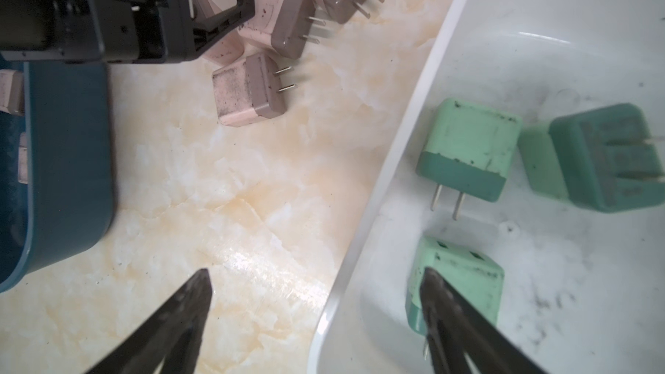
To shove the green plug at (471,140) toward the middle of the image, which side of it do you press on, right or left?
right
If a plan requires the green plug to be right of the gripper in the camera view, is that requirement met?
yes
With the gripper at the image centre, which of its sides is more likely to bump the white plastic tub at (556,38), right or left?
right
